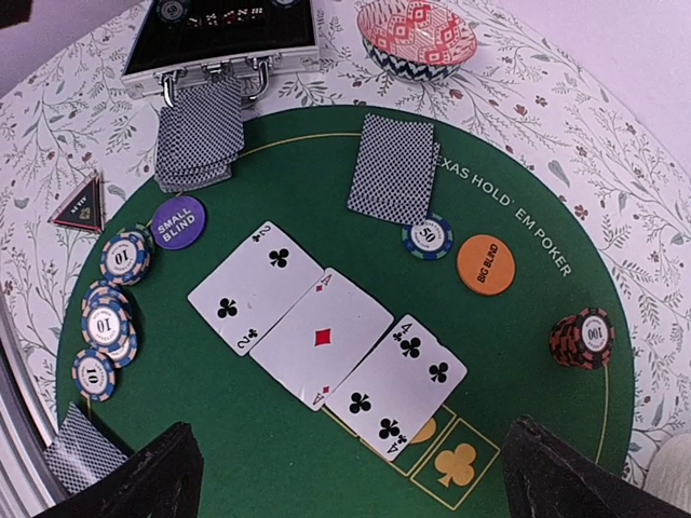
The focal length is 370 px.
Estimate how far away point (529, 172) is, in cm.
30.9
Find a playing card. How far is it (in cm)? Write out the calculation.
Location: (332, 328)
Edge pixels: (282, 383), (361, 290)
Apparent size = √((361 − 282)² + (383 − 290)²) = 122 px
Actual size ≈ 8.4 cm
Distance from the camera = focal length × actual size / apparent size = 370 × 8.4 / 122 = 25.5 cm
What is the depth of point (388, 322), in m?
0.252
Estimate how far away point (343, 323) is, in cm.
25.0
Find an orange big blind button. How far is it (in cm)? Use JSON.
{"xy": [486, 263], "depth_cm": 27.0}
